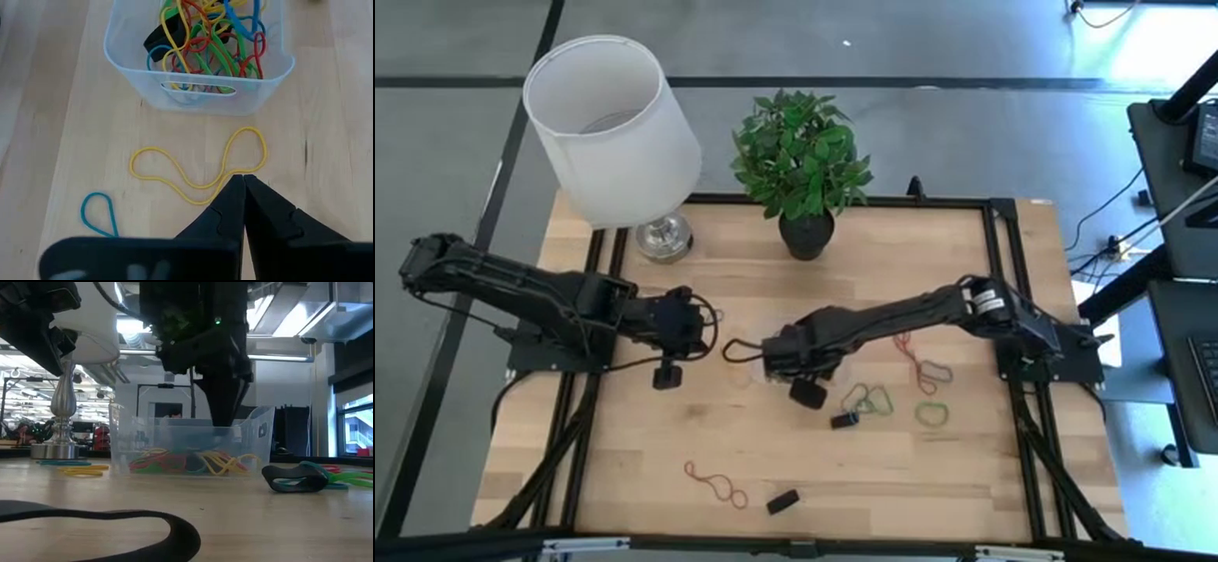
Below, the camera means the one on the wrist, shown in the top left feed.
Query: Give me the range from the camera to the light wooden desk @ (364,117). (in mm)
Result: I'd say 237 mm.
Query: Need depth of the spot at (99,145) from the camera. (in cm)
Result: Somewhere near 25.2 cm.
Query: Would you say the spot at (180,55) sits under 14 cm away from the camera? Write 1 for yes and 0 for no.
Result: 0
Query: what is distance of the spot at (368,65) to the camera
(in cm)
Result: About 25.4 cm from the camera.
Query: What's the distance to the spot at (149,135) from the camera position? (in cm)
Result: Roughly 25.1 cm from the viewpoint.
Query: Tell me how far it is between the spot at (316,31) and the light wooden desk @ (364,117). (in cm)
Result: About 11.1 cm, straight-line.
